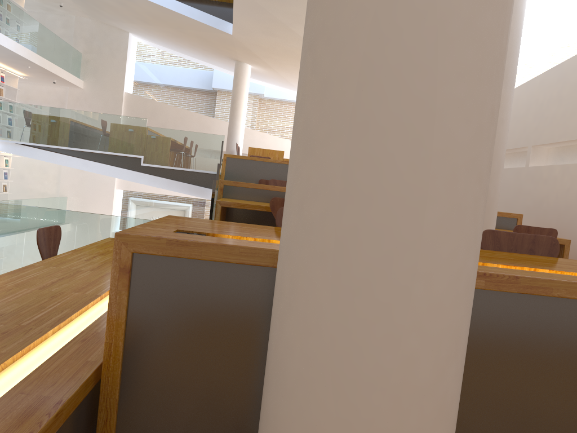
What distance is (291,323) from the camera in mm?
994

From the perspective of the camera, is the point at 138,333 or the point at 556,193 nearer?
the point at 138,333

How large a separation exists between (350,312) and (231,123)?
12.4 metres

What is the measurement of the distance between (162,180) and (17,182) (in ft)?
22.0

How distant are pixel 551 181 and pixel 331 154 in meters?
5.61

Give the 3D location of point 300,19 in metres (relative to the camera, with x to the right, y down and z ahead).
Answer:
(0.19, -3.16, 8.03)

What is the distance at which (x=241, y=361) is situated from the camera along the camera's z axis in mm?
1366

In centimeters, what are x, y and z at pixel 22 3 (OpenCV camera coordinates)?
(-690, -552, 1294)

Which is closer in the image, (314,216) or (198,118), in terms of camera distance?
(314,216)

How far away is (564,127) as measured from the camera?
18.3 feet

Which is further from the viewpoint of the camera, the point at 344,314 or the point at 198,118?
the point at 198,118

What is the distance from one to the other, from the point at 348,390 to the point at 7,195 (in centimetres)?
1447

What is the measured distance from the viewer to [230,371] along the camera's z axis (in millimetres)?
1365

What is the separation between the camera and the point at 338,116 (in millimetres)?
928

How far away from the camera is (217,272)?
1.35 metres

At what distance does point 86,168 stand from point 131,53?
19.3 feet

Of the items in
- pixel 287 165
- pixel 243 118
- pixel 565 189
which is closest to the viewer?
pixel 565 189

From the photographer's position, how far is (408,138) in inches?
34.9

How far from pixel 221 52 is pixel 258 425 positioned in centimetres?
1212

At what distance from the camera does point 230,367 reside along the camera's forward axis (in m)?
1.37

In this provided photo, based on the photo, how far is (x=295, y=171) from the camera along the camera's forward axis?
102 cm

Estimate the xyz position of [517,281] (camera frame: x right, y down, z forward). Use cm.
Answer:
(63, 18, 138)

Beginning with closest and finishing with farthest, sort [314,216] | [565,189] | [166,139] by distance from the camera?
1. [314,216]
2. [565,189]
3. [166,139]
